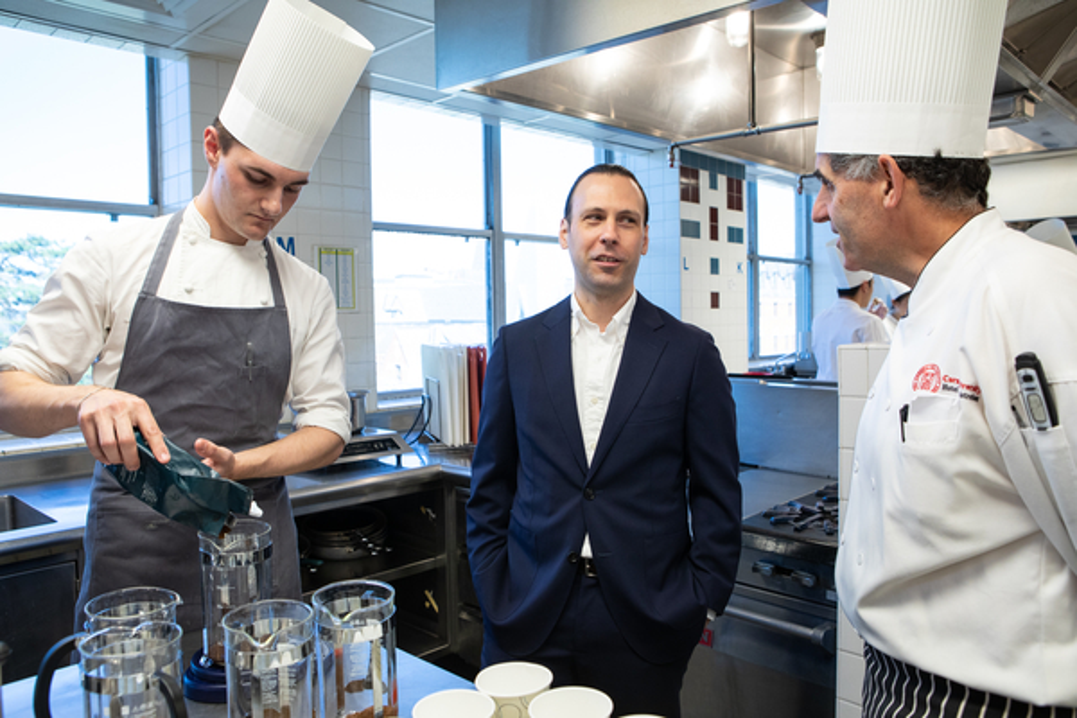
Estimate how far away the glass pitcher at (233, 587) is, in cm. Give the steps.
Endpoints: (217, 536), (221, 665)
Real size ~ 17.0 cm
Size in the image = sqrt((221 - 217)**2 + (665 - 536)**2) = 129 px
Focal length ~ 720 px
Distance = focal length * real size / size in the image = 720 * 17.0 / 129 = 94.9 cm
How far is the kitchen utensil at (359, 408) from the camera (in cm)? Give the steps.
Endpoints: (357, 389), (357, 433)
Real size ~ 19.2 cm
Size in the image = 433 - 389 = 44 px
Distance = focal length * real size / size in the image = 720 * 19.2 / 44 = 314.2 cm
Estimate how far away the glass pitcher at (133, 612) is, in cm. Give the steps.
Endpoints: (84, 613), (182, 600)
Real size ~ 12.3 cm
Size in the image = sqrt((182 - 84)**2 + (613 - 600)**2) = 99 px
Distance = focal length * real size / size in the image = 720 * 12.3 / 99 = 89.5 cm
